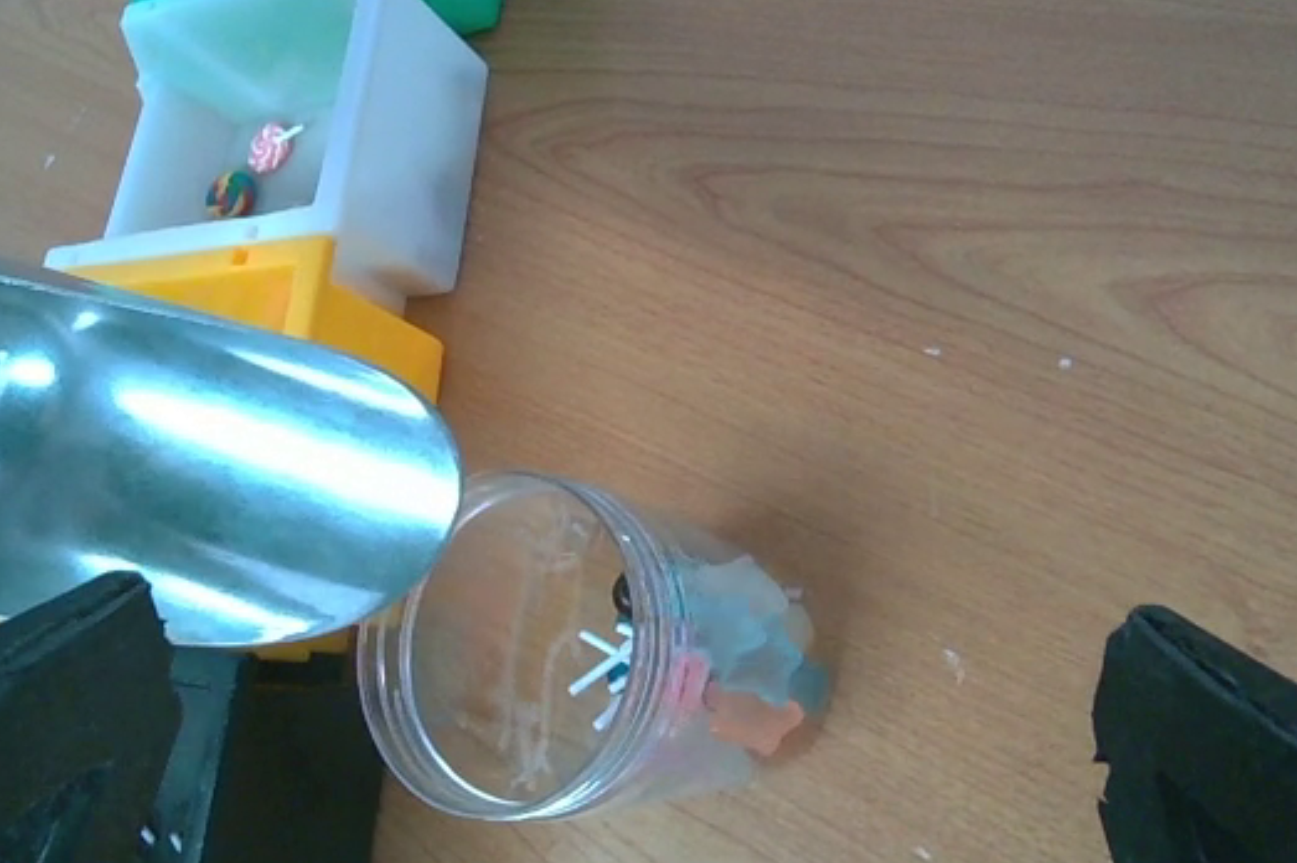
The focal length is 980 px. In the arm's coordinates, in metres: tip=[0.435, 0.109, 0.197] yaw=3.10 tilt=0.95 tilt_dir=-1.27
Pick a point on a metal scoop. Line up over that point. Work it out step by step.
Metal scoop: pixel (48, 430)
Spot straight below the gripper: (951, 706)
Gap right in the image ≈ -0.121 m
Gap up in the image ≈ 0.039 m
Image right, in the arm's axes = (cos(yaw), sin(yaw)) = (cos(3.10), sin(3.10)) = (-0.999, 0.042)
Image up, in the arm's axes = (-sin(yaw), cos(yaw)) = (-0.042, -0.999)
Move = gap right · image right + gap up · image up = -0.121 · (-0.999, 0.042) + 0.039 · (-0.042, -0.999) = (0.119, -0.044) m
Goal = tip + move = (0.435, 0.109) + (0.119, -0.044) = (0.554, 0.065) m
Length of the move = √(0.119² + (-0.044)²) = 0.127 m
Lined up to begin with (within 0.02 m)? 0.127 ≥ 0.02, so no
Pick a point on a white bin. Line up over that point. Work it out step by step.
White bin: pixel (313, 38)
Spot straight below the gripper: (951, 706)
Gap right in the image ≈ -0.218 m
Gap up in the image ≈ 0.254 m
Image right, in the arm's axes = (cos(yaw), sin(yaw)) = (cos(3.10), sin(3.10)) = (-0.999, 0.042)
Image up, in the arm's axes = (-sin(yaw), cos(yaw)) = (-0.042, -0.999)
Move = gap right · image right + gap up · image up = -0.218 · (-0.999, 0.042) + 0.254 · (-0.042, -0.999) = (0.207, -0.263) m
Goal = tip + move = (0.435, 0.109) + (0.207, -0.263) = (0.642, -0.154) m
Length of the move = √(0.207² + (-0.263)²) = 0.335 m
Lined up to begin with (within 0.02 m)? 0.335 ≥ 0.02, so no
